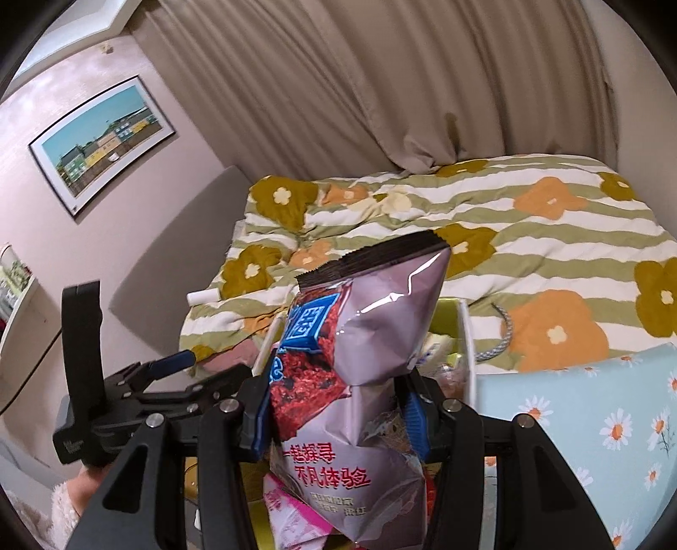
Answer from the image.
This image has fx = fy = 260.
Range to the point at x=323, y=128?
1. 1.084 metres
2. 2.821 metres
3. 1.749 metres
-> 1
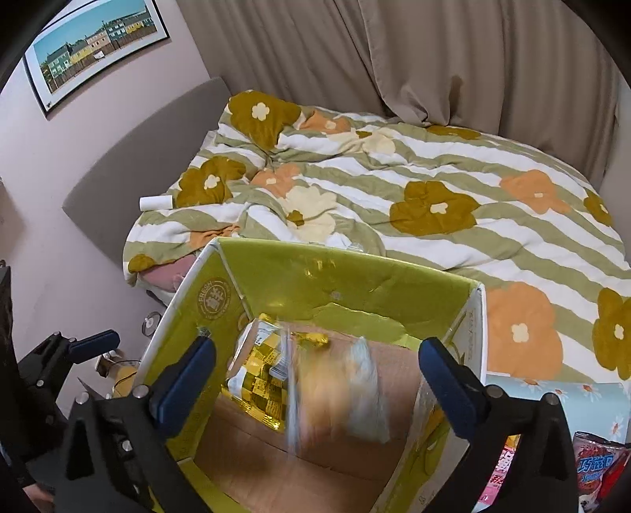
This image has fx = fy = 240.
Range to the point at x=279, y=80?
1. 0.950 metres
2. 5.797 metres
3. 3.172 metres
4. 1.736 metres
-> 1
